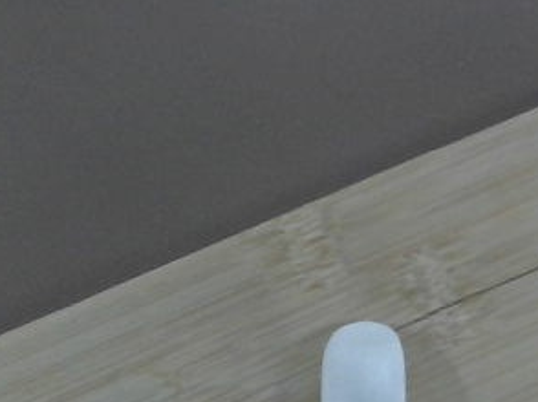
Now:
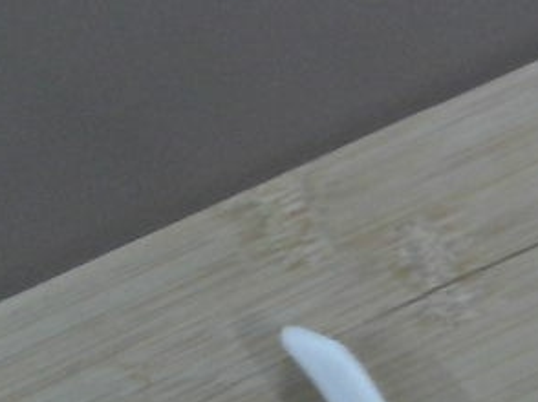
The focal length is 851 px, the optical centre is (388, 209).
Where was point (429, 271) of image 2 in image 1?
[432, 294]
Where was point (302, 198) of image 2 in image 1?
[321, 227]
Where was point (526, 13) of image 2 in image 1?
[521, 66]
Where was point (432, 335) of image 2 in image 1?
[434, 351]
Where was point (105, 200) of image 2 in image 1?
[141, 225]
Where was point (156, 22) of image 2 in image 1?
[191, 68]
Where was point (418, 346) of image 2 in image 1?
[421, 361]
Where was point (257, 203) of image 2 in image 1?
[280, 231]
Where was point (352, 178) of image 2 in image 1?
[365, 210]
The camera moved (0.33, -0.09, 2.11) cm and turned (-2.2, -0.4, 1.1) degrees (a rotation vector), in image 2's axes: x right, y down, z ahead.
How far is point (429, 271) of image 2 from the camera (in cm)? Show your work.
Same point in image 1: (432, 294)
Lens distortion: small
Corrected for the turn = (432, 294) rotated by (2.2, 0.4, -1.1) degrees = (439, 260)
Parallax in y = 260 - 271 = -11 px
Pixels from centre = 260 - 209 = 51 px
Depth = (focal length * move down - pixels from centre * move ahead) / parallax = (851 * (-0.09) - 51 * 2.11) / (-11) = (-76.59 - 107.61) / (-11) = -184.2 / (-11) = 16.7 cm
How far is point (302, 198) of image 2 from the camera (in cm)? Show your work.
Same point in image 1: (321, 227)
Lens distortion: small
Corrected for the turn = (321, 227) rotated by (2.2, 0.4, -1.1) degrees = (327, 196)
Parallax in x = 327 - 302 = 25 px
Pixels from centre = 327 - 388 = -61 px
Depth = (focal length * move right - pixels from centre * move ahead) / parallax = (851 * 0.33 - (-61) * 2.11) / 25 = (280.83 - (-128.71)) / 25 = 409.54 / 25 = 16.4 cm
